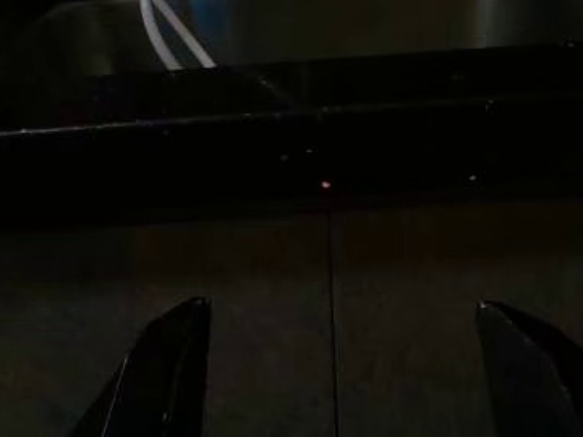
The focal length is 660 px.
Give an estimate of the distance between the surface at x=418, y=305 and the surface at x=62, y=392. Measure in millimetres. I get 218 millimetres.
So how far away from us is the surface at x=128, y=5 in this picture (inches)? Estimated at 27 inches.
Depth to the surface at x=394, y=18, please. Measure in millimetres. Maybe 701 millimetres.
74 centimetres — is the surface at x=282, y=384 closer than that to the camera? yes
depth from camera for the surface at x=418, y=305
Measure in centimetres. It's roughly 36 centimetres from the lens.
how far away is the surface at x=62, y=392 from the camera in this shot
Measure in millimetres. Approximately 393 millimetres.
